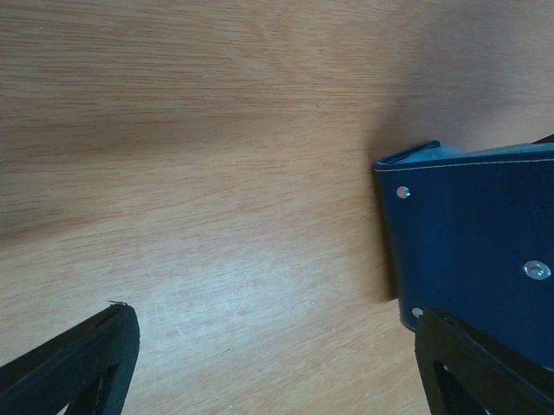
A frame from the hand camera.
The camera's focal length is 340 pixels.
Q: In this picture, how far from the camera is the spot at pixel (532, 186)?
A. 0.137 m
B. 0.589 m
C. 0.066 m
D. 0.284 m
A: A
Q: Which is closer to where the photo was taken from, the spot at pixel (457, 286) or the spot at pixel (77, 310)?
A. the spot at pixel (77, 310)
B. the spot at pixel (457, 286)
A: A
Q: Calculate the distance from the spot at pixel (457, 286) to the spot at pixel (532, 186).
A. 0.063 m
B. 0.227 m
C. 0.119 m
D. 0.033 m
A: A
Q: How far is the spot at pixel (331, 61) from me, looking through this camera?
A. 0.167 m
B. 0.327 m
A: A
